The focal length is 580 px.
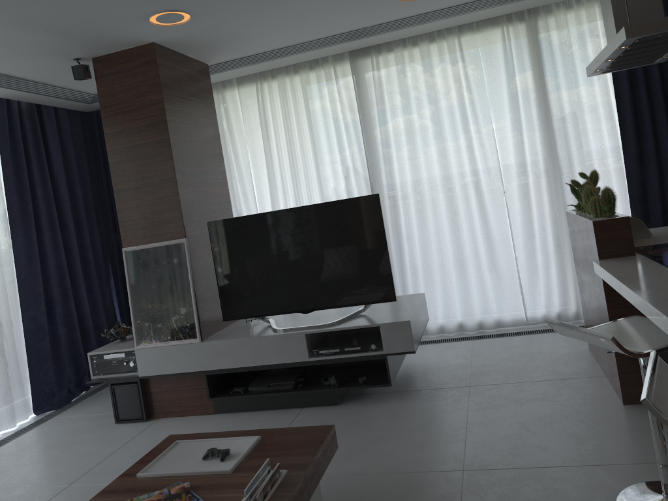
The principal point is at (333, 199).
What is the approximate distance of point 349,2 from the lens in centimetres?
376

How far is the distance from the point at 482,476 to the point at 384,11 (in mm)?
2989

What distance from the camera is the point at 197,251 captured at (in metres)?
4.01

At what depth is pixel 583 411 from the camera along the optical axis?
299cm

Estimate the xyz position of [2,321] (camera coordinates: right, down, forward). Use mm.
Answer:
(-2546, 938, 4422)

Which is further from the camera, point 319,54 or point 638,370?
point 319,54

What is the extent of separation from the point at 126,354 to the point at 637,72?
434 cm

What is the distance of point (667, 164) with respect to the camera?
4.41 meters

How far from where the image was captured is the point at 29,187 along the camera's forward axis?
4.78 m

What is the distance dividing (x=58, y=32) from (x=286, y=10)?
1.39 meters

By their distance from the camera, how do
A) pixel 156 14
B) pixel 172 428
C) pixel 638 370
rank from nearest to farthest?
pixel 638 370, pixel 156 14, pixel 172 428

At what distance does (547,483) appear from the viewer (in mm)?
2357

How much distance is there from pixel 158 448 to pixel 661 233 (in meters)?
3.09

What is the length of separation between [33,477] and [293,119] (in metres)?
3.34

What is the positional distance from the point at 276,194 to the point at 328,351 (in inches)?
79.9

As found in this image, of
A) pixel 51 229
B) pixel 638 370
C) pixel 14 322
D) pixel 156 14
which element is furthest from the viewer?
pixel 51 229

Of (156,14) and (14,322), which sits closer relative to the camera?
(156,14)

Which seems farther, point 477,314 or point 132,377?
point 477,314

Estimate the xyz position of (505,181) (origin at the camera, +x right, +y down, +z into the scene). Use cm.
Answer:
(142, -15, 476)

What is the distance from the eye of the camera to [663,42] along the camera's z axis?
2904 mm

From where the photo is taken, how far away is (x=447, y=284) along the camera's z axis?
4.91m

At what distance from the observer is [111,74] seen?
3995 millimetres

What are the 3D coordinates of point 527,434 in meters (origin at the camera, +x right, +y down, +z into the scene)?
(0.95, 1.16, 2.82)
